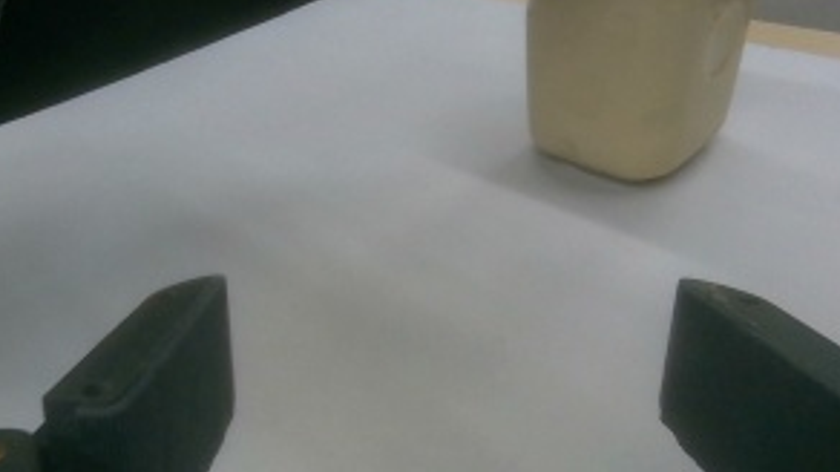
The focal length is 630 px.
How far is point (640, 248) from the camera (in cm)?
27.6
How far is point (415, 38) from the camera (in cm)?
50.3
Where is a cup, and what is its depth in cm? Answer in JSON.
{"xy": [642, 41], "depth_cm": 26.0}
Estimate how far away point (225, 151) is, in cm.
39.7
